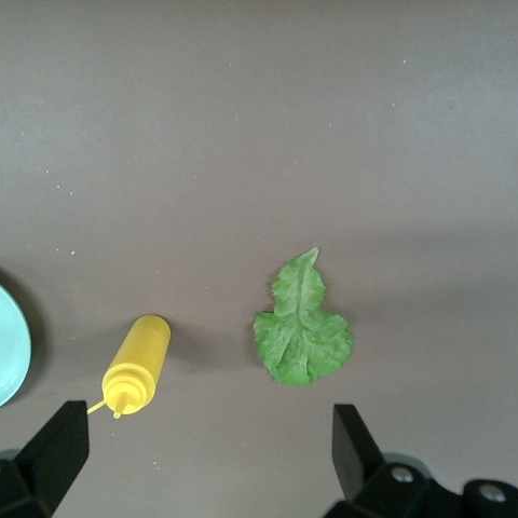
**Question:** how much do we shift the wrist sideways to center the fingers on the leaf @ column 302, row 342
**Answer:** It comes to 0.087 m right.

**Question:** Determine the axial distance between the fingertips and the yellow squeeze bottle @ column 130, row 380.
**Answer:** It's 0.191 m.

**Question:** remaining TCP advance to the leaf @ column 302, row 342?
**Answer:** Looks like 0.331 m.

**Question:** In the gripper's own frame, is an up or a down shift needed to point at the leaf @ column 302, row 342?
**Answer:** Move down.

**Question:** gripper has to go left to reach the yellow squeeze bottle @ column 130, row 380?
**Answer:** Yes.

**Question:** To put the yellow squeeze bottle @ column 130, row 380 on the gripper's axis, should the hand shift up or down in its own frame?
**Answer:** Shift down.

